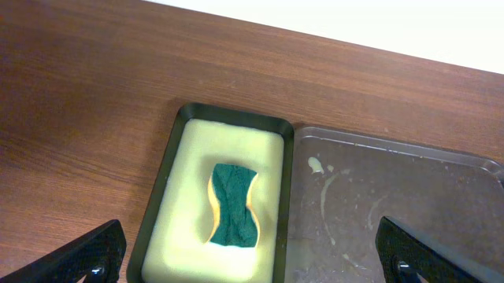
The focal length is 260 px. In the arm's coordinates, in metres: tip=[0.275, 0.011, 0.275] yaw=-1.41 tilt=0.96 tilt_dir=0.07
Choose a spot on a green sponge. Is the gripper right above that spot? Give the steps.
Green sponge: at (235, 232)
Spot straight below the gripper: (226, 266)
Error right in the picture ≈ 0.008 m
Error up in the picture ≈ 0.039 m
Picture right, in the arm's axes = (cos(yaw), sin(yaw)) = (cos(-1.41), sin(-1.41)) = (0.160, -0.987)
Picture up, in the arm's axes = (-sin(yaw), cos(yaw)) = (0.987, 0.160)
Move = error right · picture right + error up · picture up = 0.008 · (0.160, -0.987) + 0.039 · (0.987, 0.160) = (0.040, -0.002) m
Target = tip + move = (0.275, 0.011) + (0.040, -0.002) = (0.315, 0.009) m
Distance to move = √(0.040² + (-0.002)²) = 0.040 m
Lined up (within 0.02 m)? 0.040 ≥ 0.02, so no
